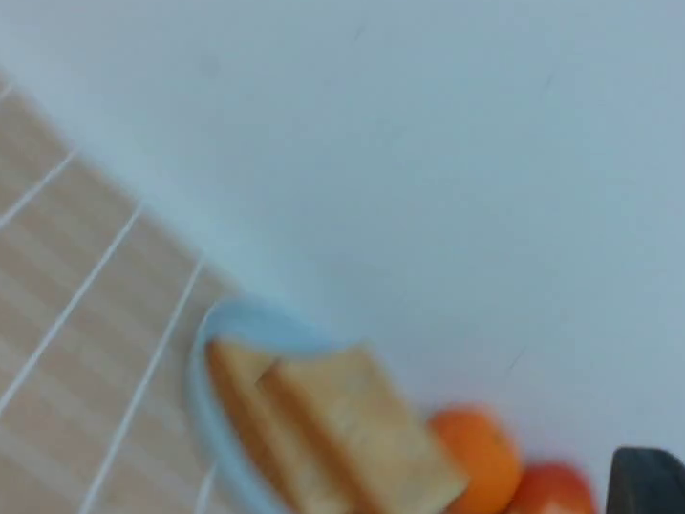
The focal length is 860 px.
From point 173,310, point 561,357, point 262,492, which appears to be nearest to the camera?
point 262,492

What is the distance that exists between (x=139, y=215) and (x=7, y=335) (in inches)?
7.55

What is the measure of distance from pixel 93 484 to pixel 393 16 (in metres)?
0.309

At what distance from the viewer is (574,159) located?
54.3 centimetres

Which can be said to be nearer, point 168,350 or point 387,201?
point 168,350

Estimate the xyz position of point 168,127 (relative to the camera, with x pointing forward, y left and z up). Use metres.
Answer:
(0.547, 0.106, 0.079)

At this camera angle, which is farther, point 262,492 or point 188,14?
point 188,14

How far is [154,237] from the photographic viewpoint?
56.6cm

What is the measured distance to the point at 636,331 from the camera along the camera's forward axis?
586mm

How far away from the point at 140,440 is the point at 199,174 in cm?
20.4

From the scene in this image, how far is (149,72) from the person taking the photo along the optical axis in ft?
1.754

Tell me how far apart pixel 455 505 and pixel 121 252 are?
267mm

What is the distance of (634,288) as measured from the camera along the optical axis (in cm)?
57.4

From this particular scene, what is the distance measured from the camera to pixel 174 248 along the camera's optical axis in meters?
0.575

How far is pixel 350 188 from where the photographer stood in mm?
558

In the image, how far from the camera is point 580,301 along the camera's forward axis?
58.0 centimetres

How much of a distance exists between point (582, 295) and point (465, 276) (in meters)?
0.082

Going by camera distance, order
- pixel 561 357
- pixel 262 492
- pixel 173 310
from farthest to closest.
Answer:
pixel 561 357 > pixel 173 310 > pixel 262 492

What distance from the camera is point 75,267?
469mm

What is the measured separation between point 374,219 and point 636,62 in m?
0.189

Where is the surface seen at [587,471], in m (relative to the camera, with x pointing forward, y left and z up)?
(0.629, -0.183, -0.161)

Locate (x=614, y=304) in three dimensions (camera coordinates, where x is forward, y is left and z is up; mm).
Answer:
(580, -187, -32)

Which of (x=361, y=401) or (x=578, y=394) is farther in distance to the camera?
(x=578, y=394)
